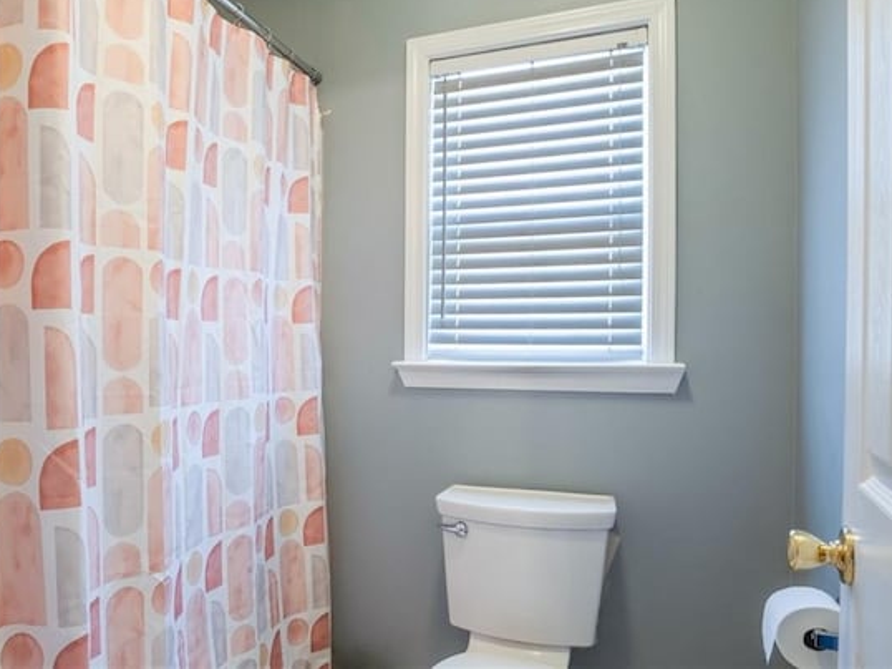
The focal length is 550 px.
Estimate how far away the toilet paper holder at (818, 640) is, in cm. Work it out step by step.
Opposite edges: (803, 639), (838, 639)
True size ≈ 6.2 cm
Size in the image = 838 - 803 = 35 px
Distance = focal length · true size / size in the image = 550 · 6.2 / 35 = 97.4 cm
